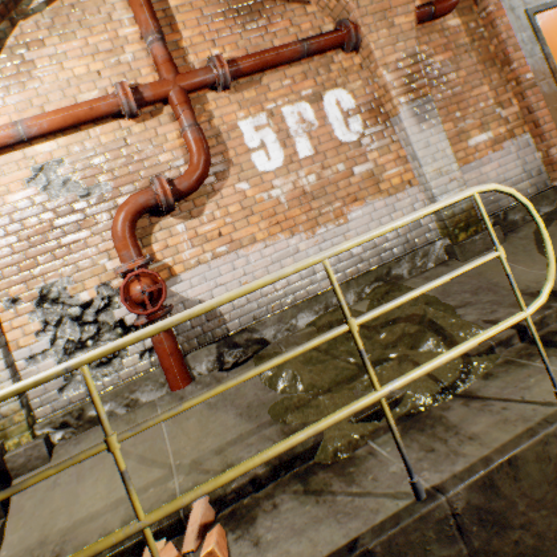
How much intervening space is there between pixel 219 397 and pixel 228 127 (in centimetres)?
266

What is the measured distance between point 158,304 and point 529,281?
3.42 meters

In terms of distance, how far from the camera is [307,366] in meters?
3.80

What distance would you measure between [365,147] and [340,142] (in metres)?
0.31

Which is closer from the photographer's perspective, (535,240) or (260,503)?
(260,503)

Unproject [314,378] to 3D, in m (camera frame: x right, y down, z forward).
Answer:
(0.28, 0.79, 3.65)

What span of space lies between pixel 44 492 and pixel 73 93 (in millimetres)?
3498

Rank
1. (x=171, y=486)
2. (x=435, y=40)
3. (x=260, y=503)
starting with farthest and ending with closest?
(x=435, y=40) → (x=171, y=486) → (x=260, y=503)

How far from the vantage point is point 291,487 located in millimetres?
2832

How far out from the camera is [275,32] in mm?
4443

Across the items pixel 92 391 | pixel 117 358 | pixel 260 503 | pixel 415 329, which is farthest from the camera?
pixel 117 358

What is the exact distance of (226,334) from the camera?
4316mm

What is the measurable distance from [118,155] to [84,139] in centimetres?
36

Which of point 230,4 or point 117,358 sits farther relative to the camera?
point 230,4

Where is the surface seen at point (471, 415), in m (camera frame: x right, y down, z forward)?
(1.17, 0.81, 2.87)

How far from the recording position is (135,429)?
6.34ft

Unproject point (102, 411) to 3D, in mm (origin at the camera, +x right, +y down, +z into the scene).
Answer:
(-780, 573, 1891)

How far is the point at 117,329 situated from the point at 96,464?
112cm

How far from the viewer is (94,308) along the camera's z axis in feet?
12.9

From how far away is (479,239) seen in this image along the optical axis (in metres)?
4.86

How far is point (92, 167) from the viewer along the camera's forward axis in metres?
3.89

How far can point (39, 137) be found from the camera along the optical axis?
3646 mm

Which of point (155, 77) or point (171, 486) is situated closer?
point (171, 486)
